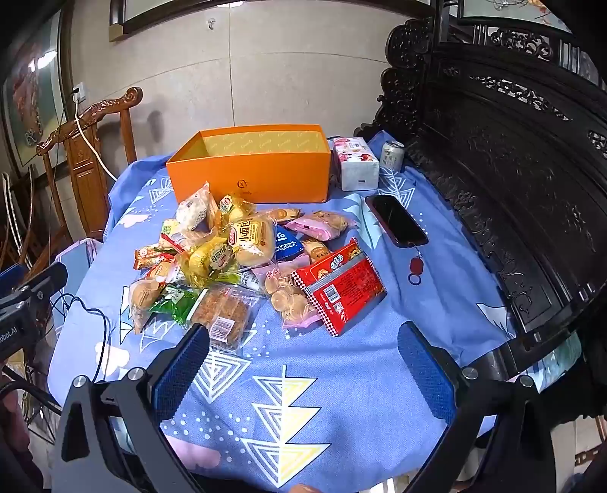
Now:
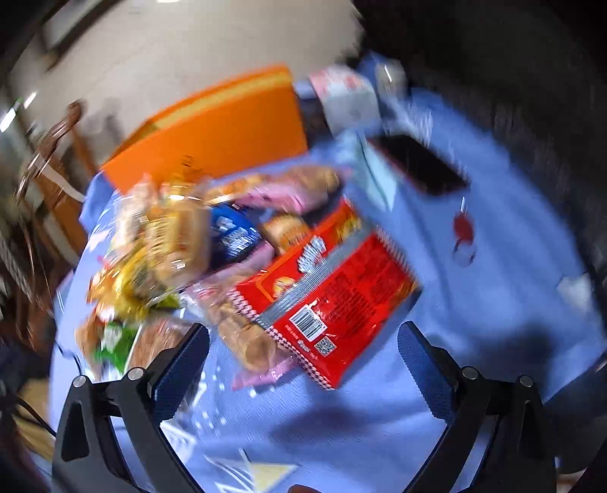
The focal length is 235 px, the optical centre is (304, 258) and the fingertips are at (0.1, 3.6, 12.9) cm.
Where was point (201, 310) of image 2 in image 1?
[259, 284]
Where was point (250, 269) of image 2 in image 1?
[296, 265]
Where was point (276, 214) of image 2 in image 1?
[307, 237]
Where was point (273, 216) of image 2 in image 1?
[306, 239]
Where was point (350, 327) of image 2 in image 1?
[350, 301]
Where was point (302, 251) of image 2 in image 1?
[332, 258]
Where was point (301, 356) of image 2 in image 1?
[323, 313]
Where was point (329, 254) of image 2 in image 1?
[344, 263]
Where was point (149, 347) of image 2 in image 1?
[215, 304]
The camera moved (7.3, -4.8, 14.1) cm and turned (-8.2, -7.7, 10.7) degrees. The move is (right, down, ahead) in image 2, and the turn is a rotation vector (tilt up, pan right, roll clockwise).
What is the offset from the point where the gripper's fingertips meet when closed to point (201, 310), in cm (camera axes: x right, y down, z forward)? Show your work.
In image 1: (259, 284)
Lens distortion: too large to triangulate
Estimated depth ≈ 18.8 cm
Right of the camera ≈ -9.0 cm
Down from the camera ≈ 4.6 cm
Offset = (right, down, depth) − fingertips = (-9.0, 4.6, 18.8) − (0.1, 3.6, 12.9) = (-9.1, 1.0, 5.9) cm
Would closing now pinch that exact spot? no
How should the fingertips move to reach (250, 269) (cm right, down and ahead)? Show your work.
In image 1: (296, 265)
Lens distortion: small
Without the rotation = (296, 265) rotated by (8.2, 7.7, -10.7) degrees = (326, 230)
Parallax in x = 326 − 250 = 76 px
Pixels from centre = 326 − 304 = 22 px
Depth = (focal length × move right − pixels from centre × move ahead) / parallax = (235 × 7.3 − 22 × 14.1) / 76 = (1715.5 − 310.2) / 76 = 1405.3 / 76 = 18.5 cm
Right of the camera = (x − centre x) × depth / focal length = (250 − 304) × 18.5 / 235 = -4.3 cm
Down from the camera = (y − centre y) × depth / focal length = (269 − 258) × 18.5 / 235 = 0.9 cm
Offset = (right, down, depth) − fingertips = (-4.3, 0.9, 18.5) − (0.1, 3.6, 12.9) = (-4.4, -2.7, 5.6) cm
Would closing now pinch that exact spot? no
